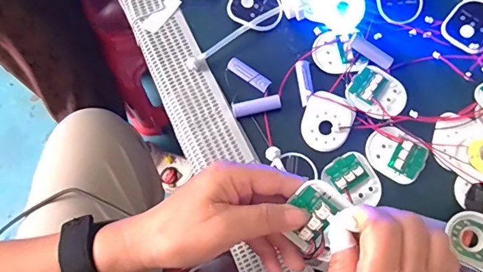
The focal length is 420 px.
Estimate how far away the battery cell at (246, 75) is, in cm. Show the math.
Edge pixels: (228, 61), (268, 88)
Real size ≈ 5.1 cm
Size in pixels = √((268 − 228)² + (88 − 61)²) = 48 px
Depth = focal length × real size ÷ size in pixels = 420 × 5.1 ÷ 48 = 44.6 cm
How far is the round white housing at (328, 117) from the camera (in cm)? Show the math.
Edge pixels: (337, 95), (315, 150)
Real size ≈ 5.9 cm
Size in pixels = √((337 − 315)² + (150 − 95)²) = 59 px
Depth = focal length × real size ÷ size in pixels = 420 × 5.9 ÷ 59 = 42.0 cm
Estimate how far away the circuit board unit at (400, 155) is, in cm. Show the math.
Edge pixels: (368, 138), (422, 170)
Real size ≈ 6.3 cm
Size in pixels = √((422 − 368)² + (170 − 138)²) = 63 px
Depth = focal length × real size ÷ size in pixels = 420 × 6.3 ÷ 63 = 42.0 cm
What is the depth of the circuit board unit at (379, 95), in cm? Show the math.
Edge pixels: (353, 76), (403, 110)
Real size ≈ 6.2 cm
Size in pixels = √((403 − 353)² + (110 − 76)²) = 60 px
Depth = focal length × real size ÷ size in pixels = 420 × 6.2 ÷ 60 = 43.4 cm
